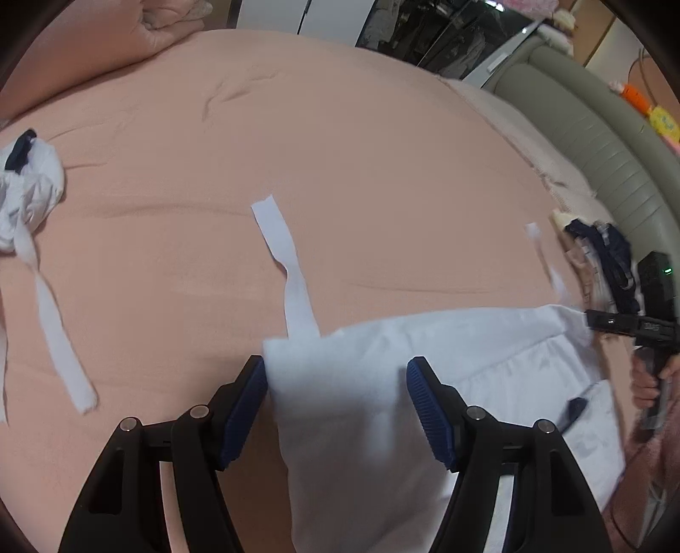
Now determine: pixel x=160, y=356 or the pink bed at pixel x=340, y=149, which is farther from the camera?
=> The pink bed at pixel x=340, y=149, by depth.
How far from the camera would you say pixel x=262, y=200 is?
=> I'd say 6.8 inches.
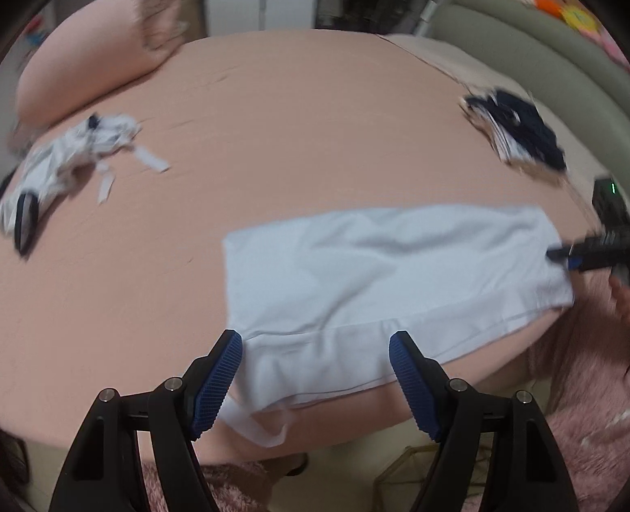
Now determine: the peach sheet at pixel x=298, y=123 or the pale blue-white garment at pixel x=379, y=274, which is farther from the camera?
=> The peach sheet, by depth.
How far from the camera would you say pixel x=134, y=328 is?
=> I'd say 7.1 inches.
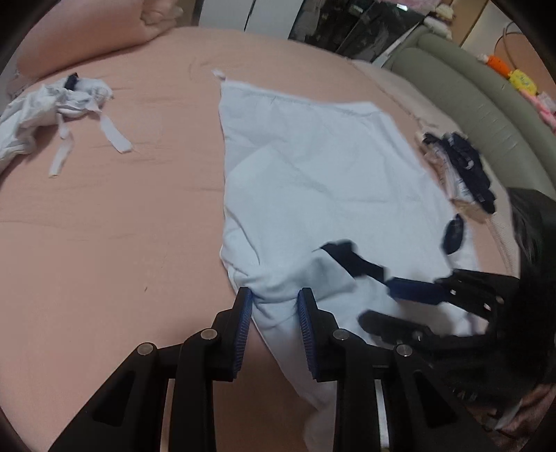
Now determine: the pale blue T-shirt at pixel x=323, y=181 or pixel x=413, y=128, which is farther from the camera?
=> Pixel x=413, y=128, by depth.
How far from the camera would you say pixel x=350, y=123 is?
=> I'd say 12.7 inches.
